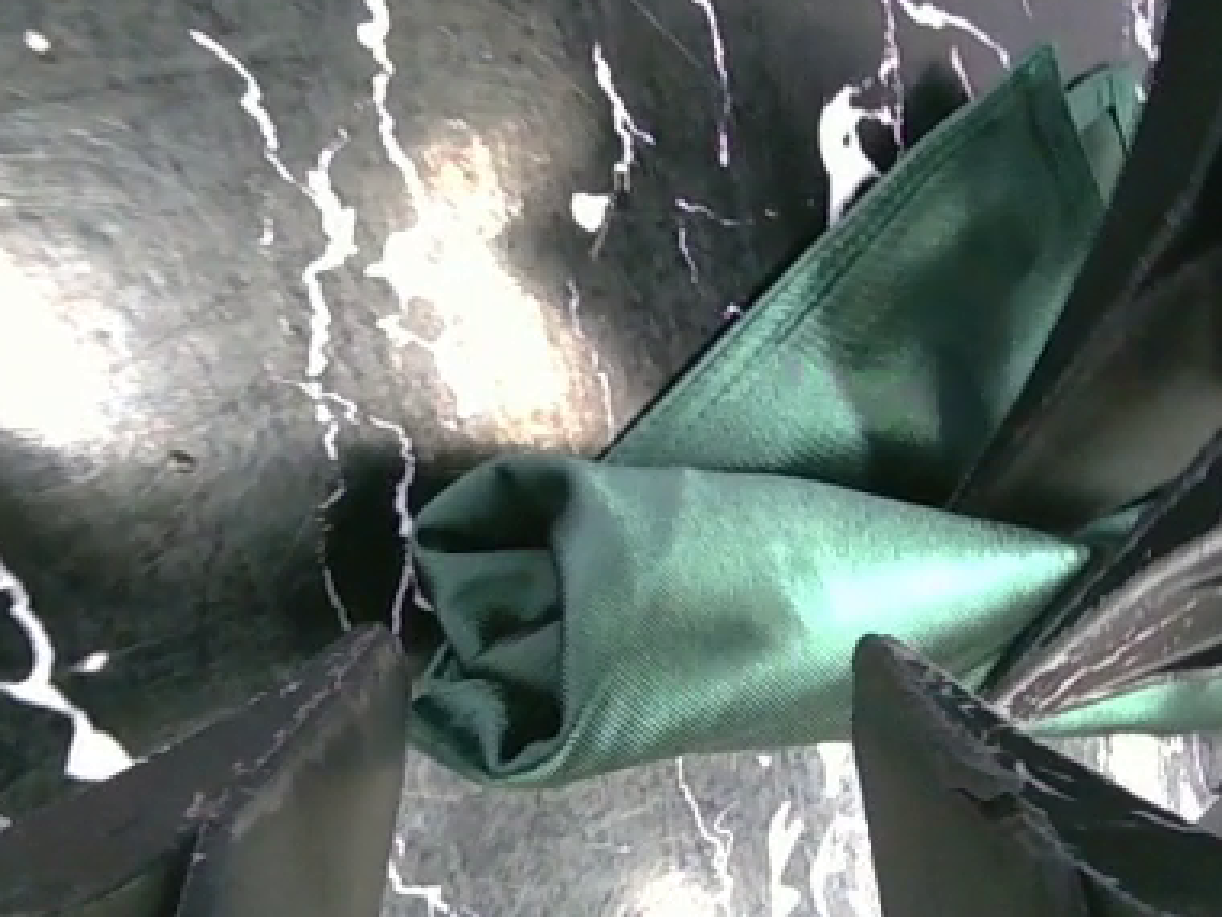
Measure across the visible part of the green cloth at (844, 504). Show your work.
True span ≈ 6.8 cm
Endpoints: (722, 338), (972, 677)
Apparent span = sqrt((972 - 722)^2 + (677 - 338)^2) = 421 px
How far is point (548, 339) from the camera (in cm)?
18.4
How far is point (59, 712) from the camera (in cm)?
14.7
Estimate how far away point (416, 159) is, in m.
0.167
